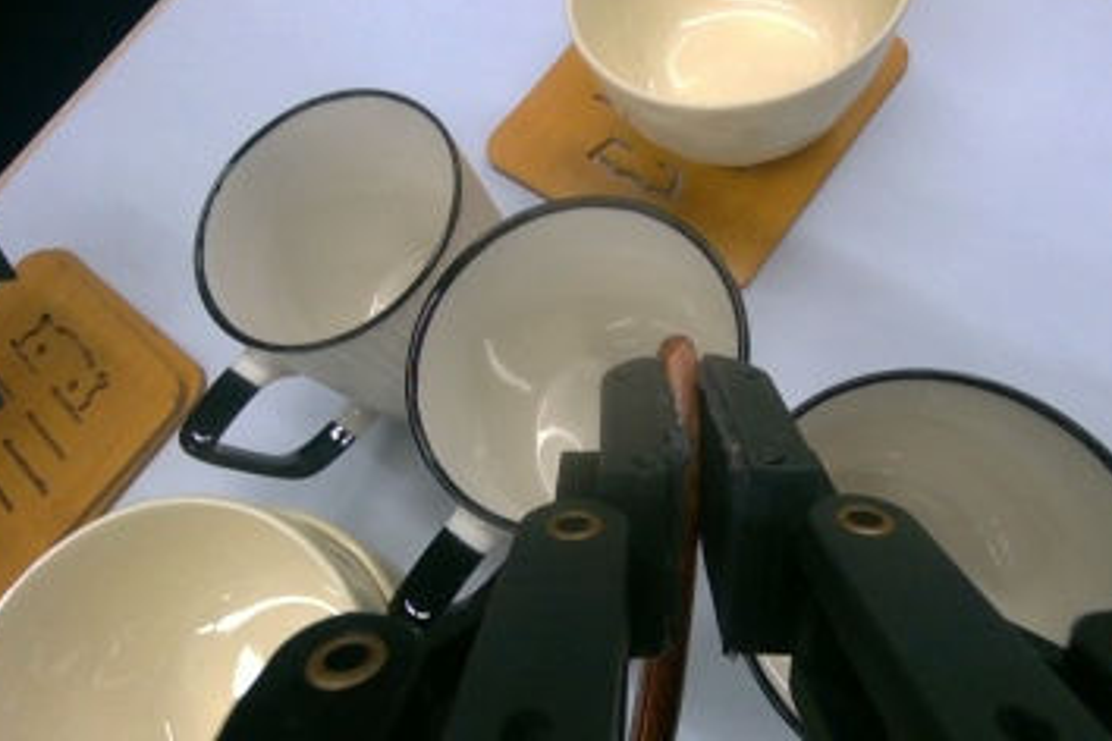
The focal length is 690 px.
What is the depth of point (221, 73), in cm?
37.4
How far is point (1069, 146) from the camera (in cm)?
26.4
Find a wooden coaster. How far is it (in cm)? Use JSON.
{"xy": [566, 146], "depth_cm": 30.5}
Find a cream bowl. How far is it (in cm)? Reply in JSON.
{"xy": [733, 67], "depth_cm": 28.5}
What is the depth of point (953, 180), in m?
0.268
